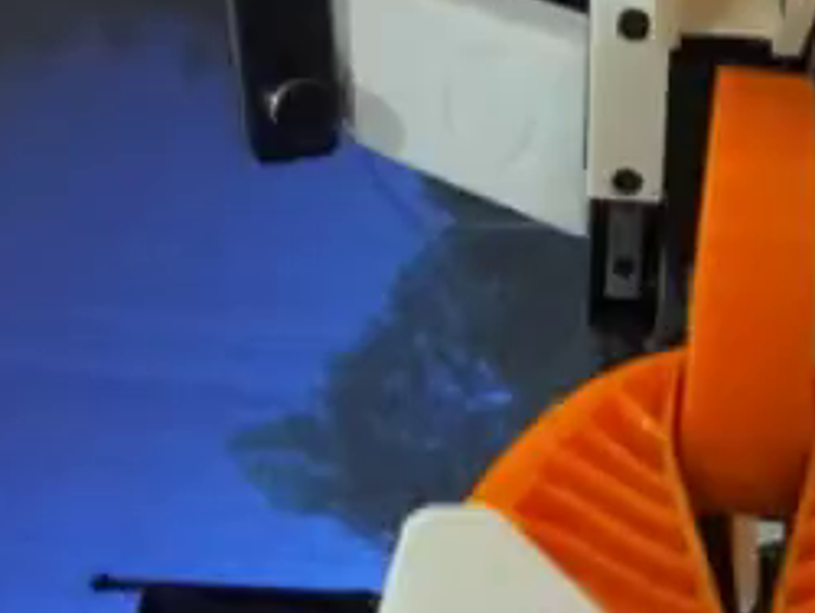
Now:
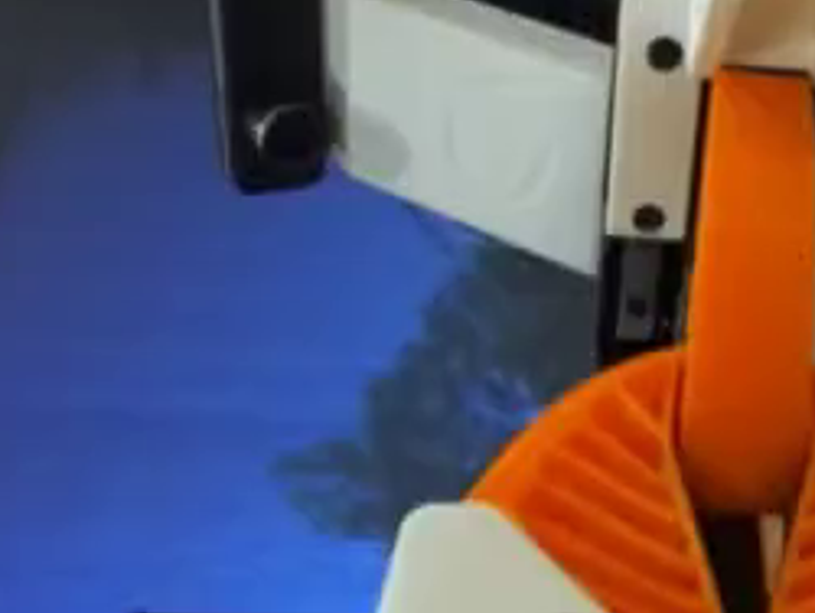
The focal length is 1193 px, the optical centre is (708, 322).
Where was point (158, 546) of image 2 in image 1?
[118, 510]
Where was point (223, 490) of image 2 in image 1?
[186, 456]
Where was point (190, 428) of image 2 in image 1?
[155, 393]
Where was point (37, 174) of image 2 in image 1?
[4, 131]
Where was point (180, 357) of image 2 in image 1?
[147, 320]
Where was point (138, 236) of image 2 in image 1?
[106, 197]
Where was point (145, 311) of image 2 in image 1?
[111, 273]
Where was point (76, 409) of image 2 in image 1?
[39, 370]
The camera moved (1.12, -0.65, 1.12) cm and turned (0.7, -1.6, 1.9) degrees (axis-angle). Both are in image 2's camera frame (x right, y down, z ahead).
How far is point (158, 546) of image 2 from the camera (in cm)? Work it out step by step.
In image 1: (118, 510)
Lens distortion: small
Corrected for the turn = (118, 510) rotated by (-0.7, 1.6, -1.9) degrees = (164, 541)
Shift in x = 164 - 158 = 6 px, too small to triangulate
Estimated depth: about 241.9 cm
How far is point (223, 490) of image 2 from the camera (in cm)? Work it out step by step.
In image 1: (186, 456)
Lens distortion: small
Corrected for the turn = (186, 456) rotated by (-0.7, 1.6, -1.9) degrees = (229, 486)
Shift in x = 229 - 223 = 6 px, too small to triangulate
Estimated depth: about 245.9 cm
